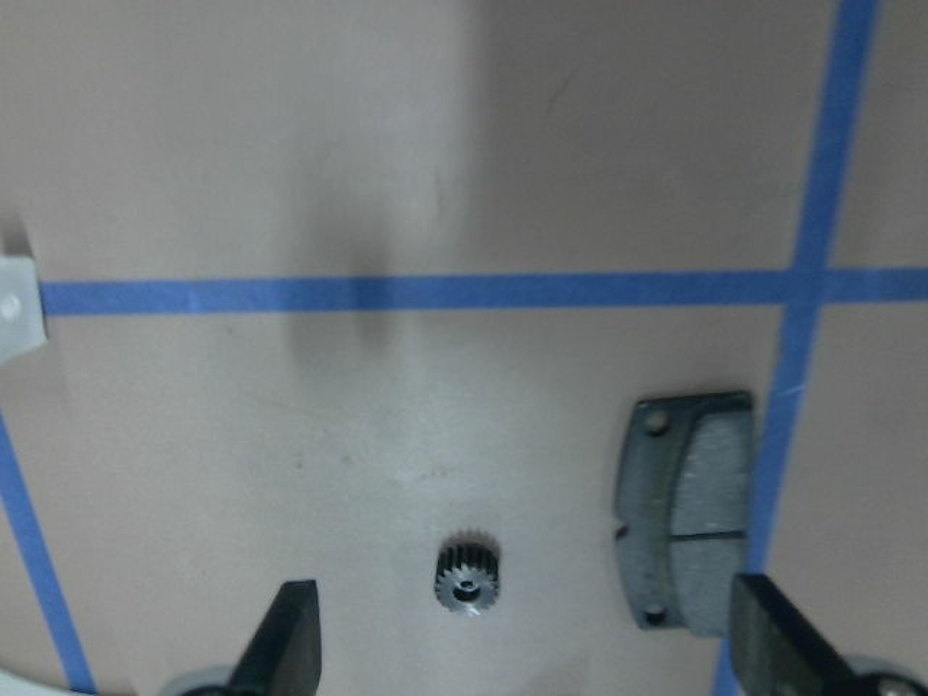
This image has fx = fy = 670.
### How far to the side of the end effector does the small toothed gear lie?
Estimate: 0.012 m to the left.

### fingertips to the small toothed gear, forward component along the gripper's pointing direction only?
That'd be 0.054 m.

